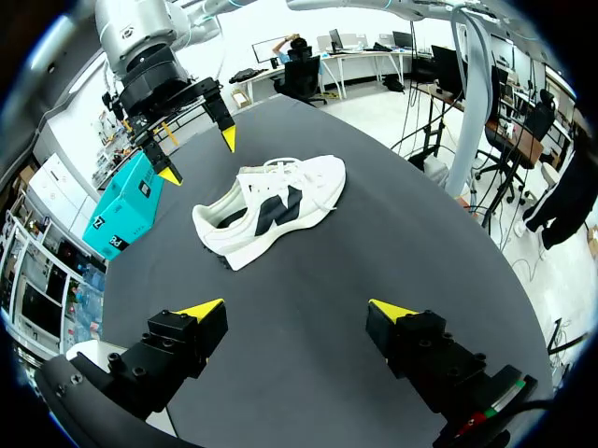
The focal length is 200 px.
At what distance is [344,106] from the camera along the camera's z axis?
232.8cm

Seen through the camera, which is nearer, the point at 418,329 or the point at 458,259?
the point at 418,329

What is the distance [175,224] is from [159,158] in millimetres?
308

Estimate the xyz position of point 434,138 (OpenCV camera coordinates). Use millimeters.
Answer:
(1313, -863, 1400)

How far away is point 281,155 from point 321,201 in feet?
0.846

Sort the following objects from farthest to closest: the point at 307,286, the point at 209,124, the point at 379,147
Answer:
the point at 209,124, the point at 379,147, the point at 307,286

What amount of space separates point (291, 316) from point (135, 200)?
0.555 metres

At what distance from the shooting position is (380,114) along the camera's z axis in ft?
6.622

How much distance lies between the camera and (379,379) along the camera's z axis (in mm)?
180

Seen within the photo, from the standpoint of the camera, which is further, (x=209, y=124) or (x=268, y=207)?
(x=209, y=124)

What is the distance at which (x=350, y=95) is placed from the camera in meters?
2.591

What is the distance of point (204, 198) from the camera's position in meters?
0.486

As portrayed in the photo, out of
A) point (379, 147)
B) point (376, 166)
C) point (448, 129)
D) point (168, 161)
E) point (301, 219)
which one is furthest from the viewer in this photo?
point (448, 129)

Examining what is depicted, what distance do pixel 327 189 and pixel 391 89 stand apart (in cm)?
365.1

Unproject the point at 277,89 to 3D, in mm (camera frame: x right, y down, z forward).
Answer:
(-298, -2045, 2350)

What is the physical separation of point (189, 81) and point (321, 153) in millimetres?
359

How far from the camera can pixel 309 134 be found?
0.536 meters

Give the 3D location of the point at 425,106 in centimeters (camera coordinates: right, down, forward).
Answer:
(186.1, -177.5, 200.2)

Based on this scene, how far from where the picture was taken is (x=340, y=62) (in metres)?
2.150

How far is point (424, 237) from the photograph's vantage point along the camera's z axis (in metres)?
0.274

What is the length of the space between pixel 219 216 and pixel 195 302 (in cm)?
16.7

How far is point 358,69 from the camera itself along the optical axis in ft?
9.056

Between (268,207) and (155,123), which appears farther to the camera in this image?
(268,207)
